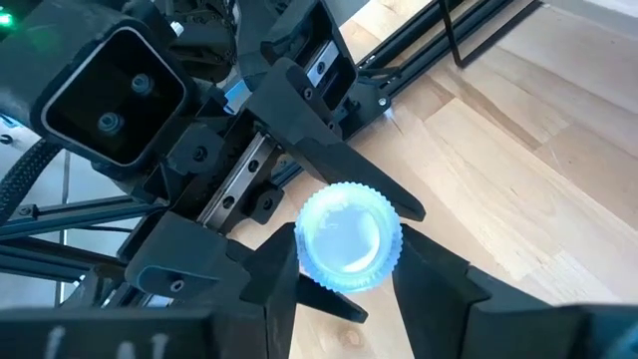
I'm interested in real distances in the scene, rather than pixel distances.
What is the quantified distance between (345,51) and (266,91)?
0.068 meters

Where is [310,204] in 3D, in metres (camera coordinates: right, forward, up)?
(-0.002, 0.091, -0.008)

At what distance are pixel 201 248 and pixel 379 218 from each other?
0.067 m

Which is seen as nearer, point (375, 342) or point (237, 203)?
point (237, 203)

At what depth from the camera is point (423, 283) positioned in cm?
8.1

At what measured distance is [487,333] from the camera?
0.055 m

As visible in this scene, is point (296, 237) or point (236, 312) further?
point (296, 237)

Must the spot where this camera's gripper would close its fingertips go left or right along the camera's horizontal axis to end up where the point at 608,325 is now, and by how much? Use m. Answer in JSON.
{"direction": "right", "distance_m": 0.022}

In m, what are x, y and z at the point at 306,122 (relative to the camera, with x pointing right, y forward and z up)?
(-0.004, 0.128, 0.022)

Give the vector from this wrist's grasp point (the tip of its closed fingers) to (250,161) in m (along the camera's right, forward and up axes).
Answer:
(-0.042, 0.044, 0.026)

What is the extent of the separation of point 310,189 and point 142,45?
317 millimetres

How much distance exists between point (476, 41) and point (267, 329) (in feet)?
1.428

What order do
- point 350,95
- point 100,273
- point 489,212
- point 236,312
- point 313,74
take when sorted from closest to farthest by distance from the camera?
1. point 236,312
2. point 100,273
3. point 313,74
4. point 489,212
5. point 350,95

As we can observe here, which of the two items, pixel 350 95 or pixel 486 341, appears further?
pixel 350 95

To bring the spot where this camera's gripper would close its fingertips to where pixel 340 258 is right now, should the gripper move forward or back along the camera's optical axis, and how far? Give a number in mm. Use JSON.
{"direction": "back", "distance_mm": 21}

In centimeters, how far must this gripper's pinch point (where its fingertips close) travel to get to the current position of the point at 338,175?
2.1

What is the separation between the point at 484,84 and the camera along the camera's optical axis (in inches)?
14.24

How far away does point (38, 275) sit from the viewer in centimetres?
36.0

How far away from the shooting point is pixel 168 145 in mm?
135

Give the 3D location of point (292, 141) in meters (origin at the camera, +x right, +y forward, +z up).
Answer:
(-0.010, 0.126, 0.014)

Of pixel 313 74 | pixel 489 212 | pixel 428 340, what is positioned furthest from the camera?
pixel 489 212

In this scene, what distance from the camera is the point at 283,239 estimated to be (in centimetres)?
8.3

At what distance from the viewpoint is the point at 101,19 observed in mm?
105

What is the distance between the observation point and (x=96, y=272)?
120 millimetres

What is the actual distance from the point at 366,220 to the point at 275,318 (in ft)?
0.126

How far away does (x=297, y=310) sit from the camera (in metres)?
0.358

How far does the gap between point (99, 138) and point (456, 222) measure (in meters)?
0.300
